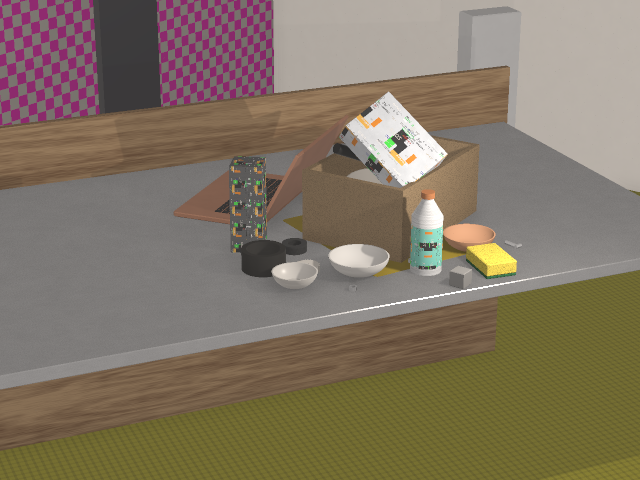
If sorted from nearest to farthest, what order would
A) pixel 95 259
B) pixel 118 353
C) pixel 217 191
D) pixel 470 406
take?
pixel 118 353, pixel 95 259, pixel 217 191, pixel 470 406

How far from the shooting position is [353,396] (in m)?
4.159

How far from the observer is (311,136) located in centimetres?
391.6

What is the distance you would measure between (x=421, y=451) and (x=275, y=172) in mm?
854

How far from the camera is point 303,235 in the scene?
10.846ft

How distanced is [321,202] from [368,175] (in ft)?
0.589

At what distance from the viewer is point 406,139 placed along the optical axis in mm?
3212

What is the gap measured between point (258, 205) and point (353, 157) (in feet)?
0.821

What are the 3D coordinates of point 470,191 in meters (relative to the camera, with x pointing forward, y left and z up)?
(3.430, -0.360, 0.116)

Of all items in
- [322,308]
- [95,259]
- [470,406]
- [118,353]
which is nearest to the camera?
[118,353]

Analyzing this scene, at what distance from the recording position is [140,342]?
281.4 cm

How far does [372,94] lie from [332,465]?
101.5 cm

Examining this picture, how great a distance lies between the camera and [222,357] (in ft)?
13.287

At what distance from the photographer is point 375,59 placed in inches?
248.99

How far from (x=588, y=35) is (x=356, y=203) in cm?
275.9

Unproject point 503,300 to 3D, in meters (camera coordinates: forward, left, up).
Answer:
(4.780, -0.612, -0.202)

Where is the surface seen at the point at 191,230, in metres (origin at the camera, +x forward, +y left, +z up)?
(3.362, 0.301, 0.022)

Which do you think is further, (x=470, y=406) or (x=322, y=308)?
(x=470, y=406)

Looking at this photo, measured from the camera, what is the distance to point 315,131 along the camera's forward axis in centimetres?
391.6

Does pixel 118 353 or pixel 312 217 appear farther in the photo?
pixel 312 217

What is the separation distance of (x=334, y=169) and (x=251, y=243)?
0.313 m

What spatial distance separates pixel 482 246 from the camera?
3.185 meters
